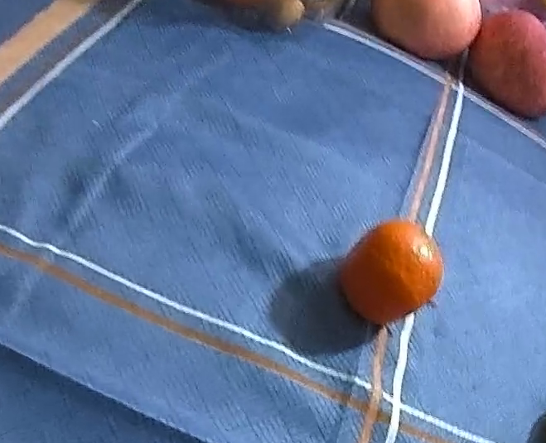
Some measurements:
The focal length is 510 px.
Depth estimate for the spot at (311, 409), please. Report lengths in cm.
Around 16.3 centimeters.
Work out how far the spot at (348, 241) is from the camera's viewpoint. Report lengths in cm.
Around 21.1 centimeters.
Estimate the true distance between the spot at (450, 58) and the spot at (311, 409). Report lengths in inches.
Around 10.8 inches.
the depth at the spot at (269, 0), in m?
Around 0.283 meters.
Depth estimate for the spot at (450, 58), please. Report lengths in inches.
Around 13.2 inches.
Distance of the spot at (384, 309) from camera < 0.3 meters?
Yep.
